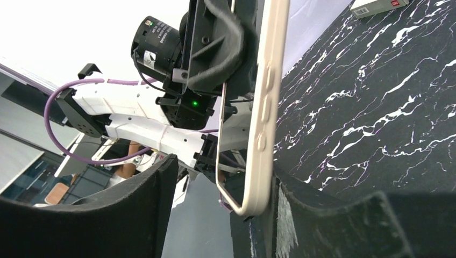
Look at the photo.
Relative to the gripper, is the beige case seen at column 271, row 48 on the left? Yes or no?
no

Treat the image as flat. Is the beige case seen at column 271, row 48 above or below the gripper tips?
above

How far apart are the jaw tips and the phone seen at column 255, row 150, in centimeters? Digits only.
5.3

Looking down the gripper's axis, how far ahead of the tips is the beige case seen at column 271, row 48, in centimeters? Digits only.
0.9

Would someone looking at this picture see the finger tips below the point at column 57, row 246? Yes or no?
no

